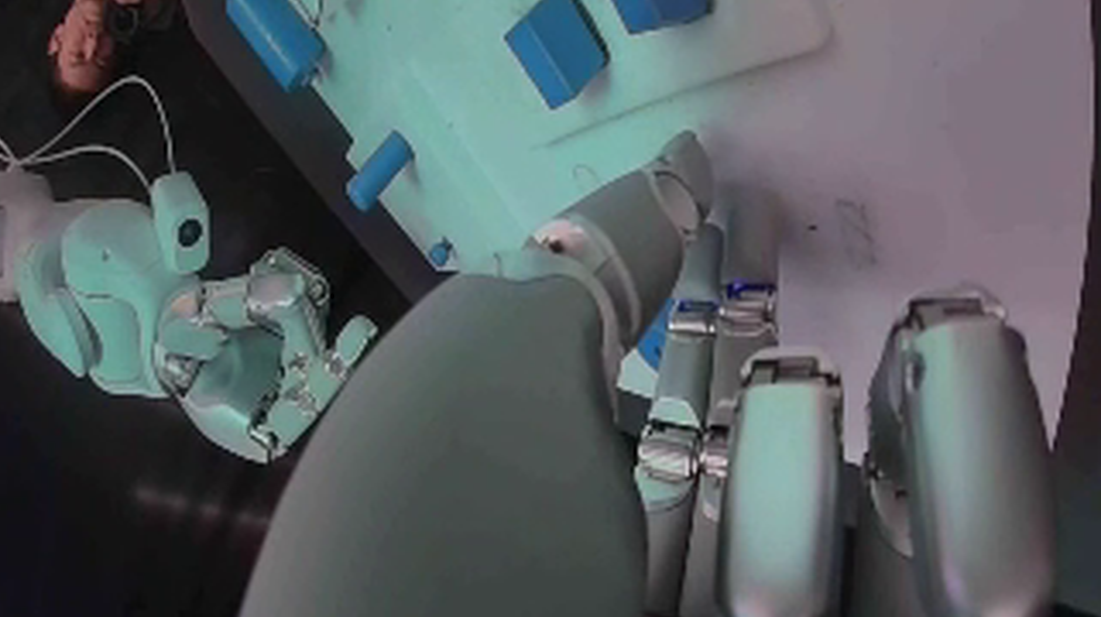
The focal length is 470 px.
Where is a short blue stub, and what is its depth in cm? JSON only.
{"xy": [557, 46], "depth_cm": 11.2}
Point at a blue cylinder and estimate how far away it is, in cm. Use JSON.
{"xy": [258, 8], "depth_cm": 19.9}
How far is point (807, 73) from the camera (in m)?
0.096
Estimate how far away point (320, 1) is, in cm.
16.0
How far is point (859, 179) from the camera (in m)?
0.106
